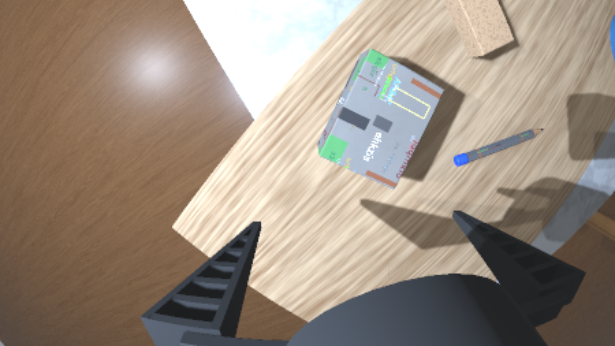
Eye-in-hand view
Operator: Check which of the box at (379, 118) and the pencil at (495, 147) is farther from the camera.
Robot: the pencil
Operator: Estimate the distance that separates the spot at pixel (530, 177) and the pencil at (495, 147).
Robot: 75 mm
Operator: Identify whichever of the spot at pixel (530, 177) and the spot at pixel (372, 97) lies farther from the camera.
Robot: the spot at pixel (530, 177)
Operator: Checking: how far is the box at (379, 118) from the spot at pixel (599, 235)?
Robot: 1853 mm
